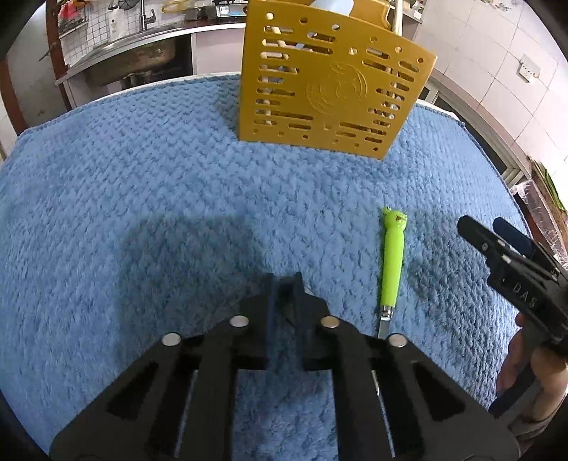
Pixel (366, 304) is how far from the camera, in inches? 5 in.
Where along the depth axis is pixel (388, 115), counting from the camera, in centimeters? 17 cm.
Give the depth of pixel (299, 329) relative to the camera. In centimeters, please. 8 cm.
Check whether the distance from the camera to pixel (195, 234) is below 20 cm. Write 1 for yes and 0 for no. 1
